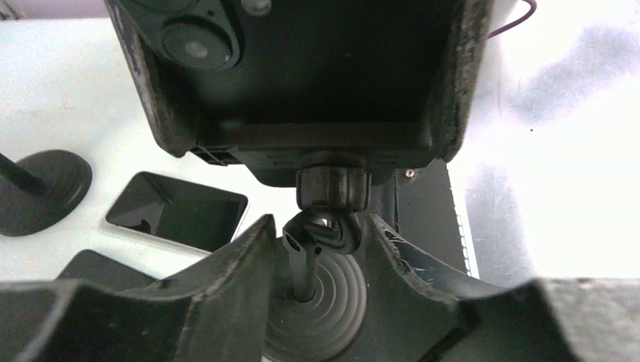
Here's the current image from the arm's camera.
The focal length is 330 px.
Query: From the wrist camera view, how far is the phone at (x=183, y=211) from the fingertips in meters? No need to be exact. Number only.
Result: 0.25
